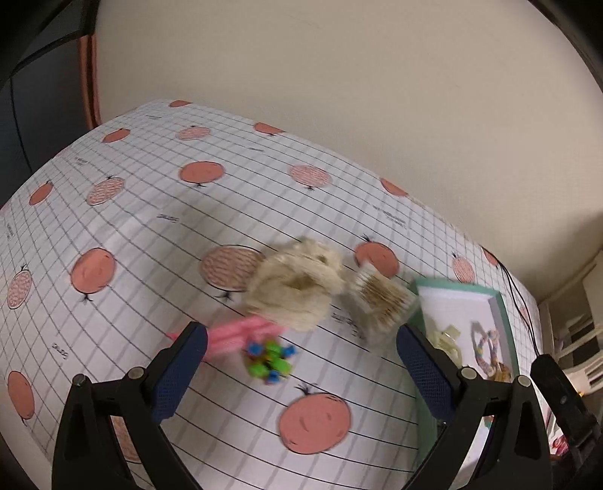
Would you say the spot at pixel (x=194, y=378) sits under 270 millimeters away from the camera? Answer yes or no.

Yes.

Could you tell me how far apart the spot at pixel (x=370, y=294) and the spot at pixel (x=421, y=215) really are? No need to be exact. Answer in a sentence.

Taking depth into account, the spot at pixel (x=370, y=294) and the spot at pixel (x=421, y=215) are 262 millimeters apart.

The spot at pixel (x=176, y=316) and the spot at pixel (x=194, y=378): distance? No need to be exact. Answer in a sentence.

The spot at pixel (x=176, y=316) and the spot at pixel (x=194, y=378) sit about 63 millimeters from each other.

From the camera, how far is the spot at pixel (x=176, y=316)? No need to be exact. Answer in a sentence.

The z-distance from the camera to the spot at pixel (x=176, y=316) is 197 millimeters.

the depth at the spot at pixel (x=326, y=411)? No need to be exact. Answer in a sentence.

From where the picture was taken, the spot at pixel (x=326, y=411) is about 182 millimeters away.

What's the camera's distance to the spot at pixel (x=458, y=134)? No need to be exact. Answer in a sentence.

The distance between the lens and the spot at pixel (x=458, y=134) is 340 millimeters.

